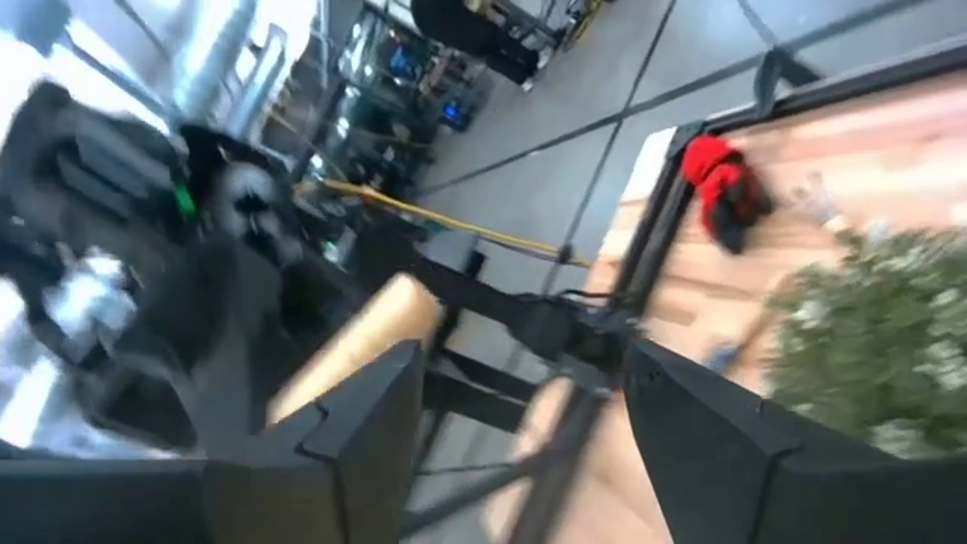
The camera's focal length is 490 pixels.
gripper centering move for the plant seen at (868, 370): Right 16.8 cm, down 6.3 cm.
